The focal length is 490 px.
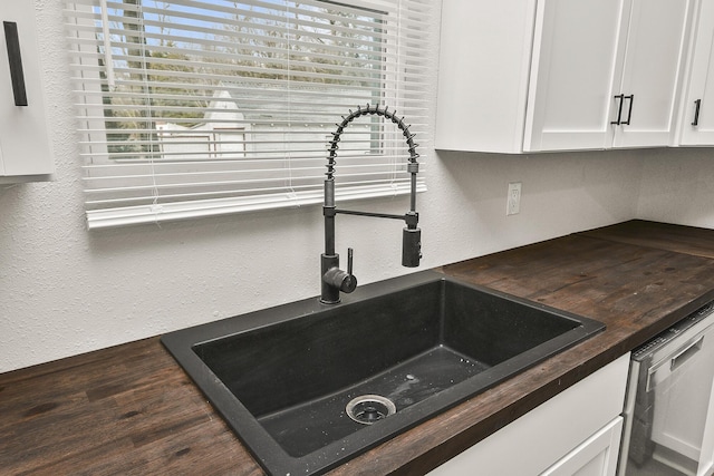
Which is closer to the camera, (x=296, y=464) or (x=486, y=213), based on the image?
(x=296, y=464)

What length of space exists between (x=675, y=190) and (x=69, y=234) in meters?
2.55

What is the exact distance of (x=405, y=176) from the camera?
57.7 inches

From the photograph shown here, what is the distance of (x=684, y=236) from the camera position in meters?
2.15

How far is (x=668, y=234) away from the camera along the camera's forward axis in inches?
86.1

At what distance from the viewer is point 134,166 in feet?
3.35

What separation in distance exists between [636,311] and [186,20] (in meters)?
1.27

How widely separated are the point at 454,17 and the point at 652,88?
0.75 meters

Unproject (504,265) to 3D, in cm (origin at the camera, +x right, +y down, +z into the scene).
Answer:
(50, 9, 164)

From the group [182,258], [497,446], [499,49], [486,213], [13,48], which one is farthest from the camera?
[486,213]

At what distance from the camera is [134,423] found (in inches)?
31.1

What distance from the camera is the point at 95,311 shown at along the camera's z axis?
3.32 feet

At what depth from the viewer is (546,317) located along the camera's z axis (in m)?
1.24

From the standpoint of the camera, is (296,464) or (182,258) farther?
(182,258)

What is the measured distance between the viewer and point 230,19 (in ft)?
3.51

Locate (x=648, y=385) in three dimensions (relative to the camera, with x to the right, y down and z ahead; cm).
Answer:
(72, 36, 121)

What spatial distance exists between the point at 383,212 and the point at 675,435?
110cm

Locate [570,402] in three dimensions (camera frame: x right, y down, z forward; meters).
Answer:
(0.44, 0.34, 1.00)

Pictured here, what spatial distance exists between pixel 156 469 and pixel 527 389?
2.06ft

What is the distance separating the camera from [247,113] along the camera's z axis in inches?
45.0

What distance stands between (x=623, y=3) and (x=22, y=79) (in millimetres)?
1520

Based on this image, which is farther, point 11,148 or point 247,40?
point 247,40

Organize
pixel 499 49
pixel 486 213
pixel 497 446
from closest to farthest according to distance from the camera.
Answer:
pixel 497 446
pixel 499 49
pixel 486 213
